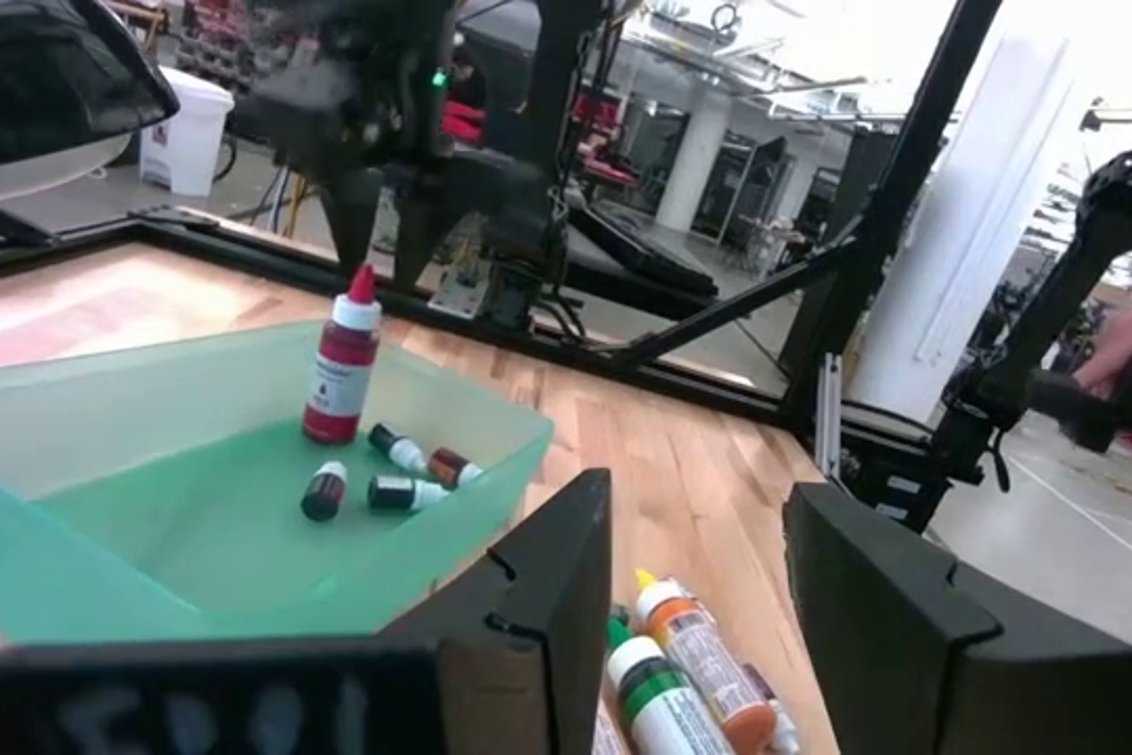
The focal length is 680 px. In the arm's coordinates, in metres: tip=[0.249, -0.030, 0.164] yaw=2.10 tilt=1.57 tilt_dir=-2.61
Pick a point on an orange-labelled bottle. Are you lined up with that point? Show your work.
Orange-labelled bottle: at (673, 617)
Where the gripper would land if lowered straight down: below the picture
Error right in the picture ≈ 0.059 m
Error up in the picture ≈ 0.178 m
Picture right, in the arm's axes = (cos(yaw), sin(yaw)) = (cos(2.10), sin(2.10)) = (-0.505, 0.863)
Picture up, in the arm's axes = (-sin(yaw), cos(yaw)) = (-0.863, -0.505)
Move = error right * picture right + error up * picture up = 0.059 * (-0.505, 0.863) + 0.178 * (-0.863, -0.505) = (-0.183, -0.039) m
New position = tip + move = (0.249, -0.030) + (-0.183, -0.039) = (0.066, -0.069) m
Distance to move = sqrt((-0.183)^2 + (-0.039)^2) = 0.187 m
Lined up (within 0.02 m)? 0.187 >= 0.02, so no
